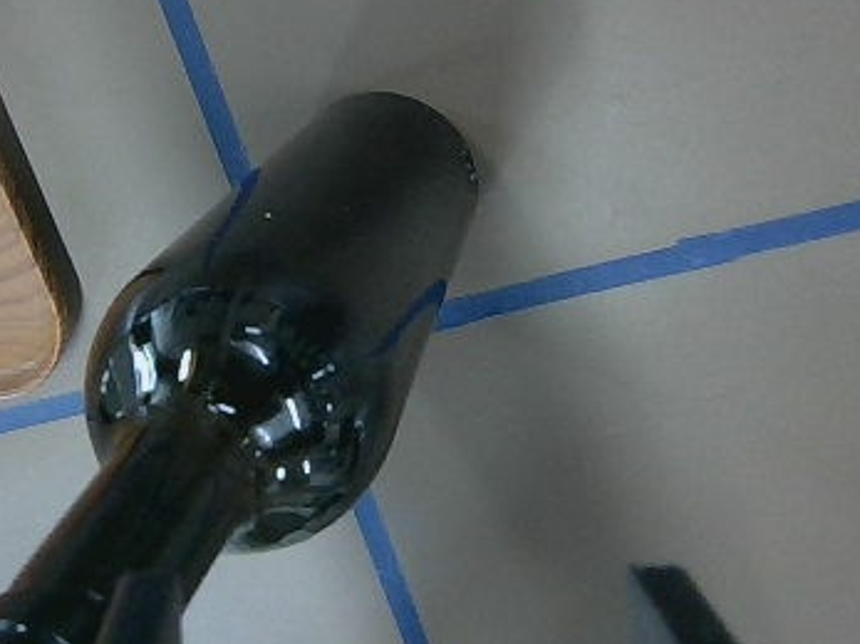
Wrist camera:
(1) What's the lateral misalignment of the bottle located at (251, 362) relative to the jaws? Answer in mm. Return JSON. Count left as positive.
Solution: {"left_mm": 25}
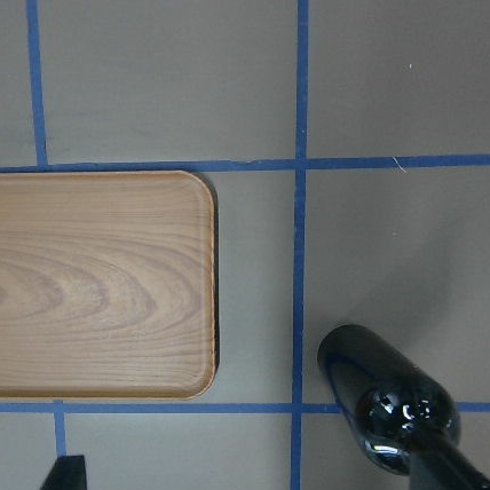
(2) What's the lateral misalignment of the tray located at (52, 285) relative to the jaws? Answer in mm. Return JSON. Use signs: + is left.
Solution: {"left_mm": 164}
